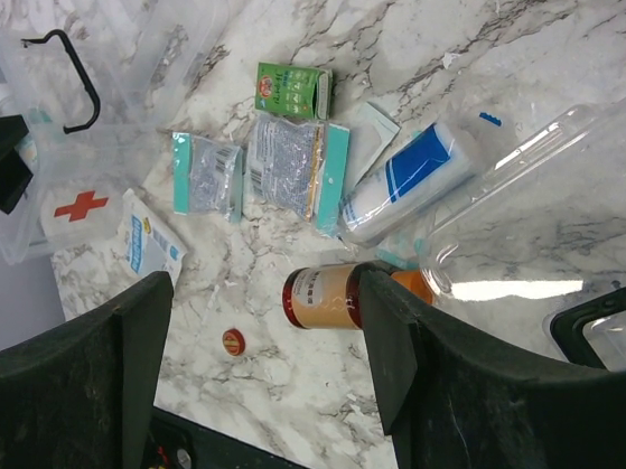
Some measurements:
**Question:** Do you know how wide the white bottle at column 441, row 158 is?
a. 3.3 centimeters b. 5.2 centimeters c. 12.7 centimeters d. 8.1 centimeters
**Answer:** a

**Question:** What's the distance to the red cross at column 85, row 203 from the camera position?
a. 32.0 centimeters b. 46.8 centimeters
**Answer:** b

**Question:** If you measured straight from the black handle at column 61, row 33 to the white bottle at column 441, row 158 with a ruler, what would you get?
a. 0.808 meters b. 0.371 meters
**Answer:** b

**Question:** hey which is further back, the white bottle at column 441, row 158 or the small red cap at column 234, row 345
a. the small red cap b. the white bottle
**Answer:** a

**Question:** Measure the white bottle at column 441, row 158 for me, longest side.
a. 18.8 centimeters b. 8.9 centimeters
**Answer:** b

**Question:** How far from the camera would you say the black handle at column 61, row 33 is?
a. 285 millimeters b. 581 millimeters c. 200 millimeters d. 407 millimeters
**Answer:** d

